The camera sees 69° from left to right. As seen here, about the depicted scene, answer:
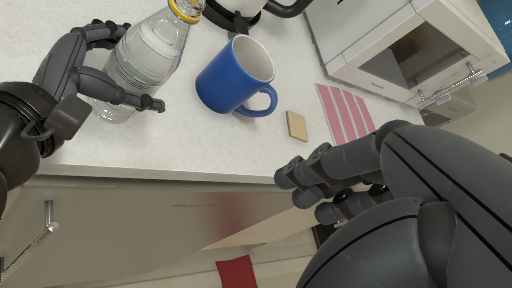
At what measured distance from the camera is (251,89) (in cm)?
50.8

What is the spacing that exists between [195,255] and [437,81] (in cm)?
106.0

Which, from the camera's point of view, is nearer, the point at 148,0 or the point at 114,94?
the point at 114,94

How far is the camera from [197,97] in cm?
54.4

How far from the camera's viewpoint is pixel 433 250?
71 mm

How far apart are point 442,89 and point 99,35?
36.68 inches

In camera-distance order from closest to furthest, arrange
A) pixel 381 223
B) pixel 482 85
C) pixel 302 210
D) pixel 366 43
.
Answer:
pixel 381 223, pixel 366 43, pixel 302 210, pixel 482 85

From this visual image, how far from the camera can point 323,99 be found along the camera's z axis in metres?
0.785

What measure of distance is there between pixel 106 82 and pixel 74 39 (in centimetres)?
4.7

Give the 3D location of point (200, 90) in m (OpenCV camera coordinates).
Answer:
(-0.080, -0.077, 0.536)

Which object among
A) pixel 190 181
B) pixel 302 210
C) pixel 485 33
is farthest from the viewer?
pixel 302 210

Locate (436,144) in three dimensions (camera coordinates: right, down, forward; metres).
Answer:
(0.045, 0.000, 0.092)

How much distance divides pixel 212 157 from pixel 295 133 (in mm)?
193

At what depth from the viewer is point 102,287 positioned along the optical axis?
120.0 centimetres

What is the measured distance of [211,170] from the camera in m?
0.500

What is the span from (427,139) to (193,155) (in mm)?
416

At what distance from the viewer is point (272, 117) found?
64.2 centimetres

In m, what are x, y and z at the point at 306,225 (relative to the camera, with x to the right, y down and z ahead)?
(0.184, 0.296, 1.351)

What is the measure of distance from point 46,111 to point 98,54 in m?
0.206

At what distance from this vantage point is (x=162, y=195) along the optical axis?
53.9 centimetres

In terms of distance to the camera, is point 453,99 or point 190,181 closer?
point 190,181

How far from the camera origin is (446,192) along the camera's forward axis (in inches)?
3.04

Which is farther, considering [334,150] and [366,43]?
[366,43]
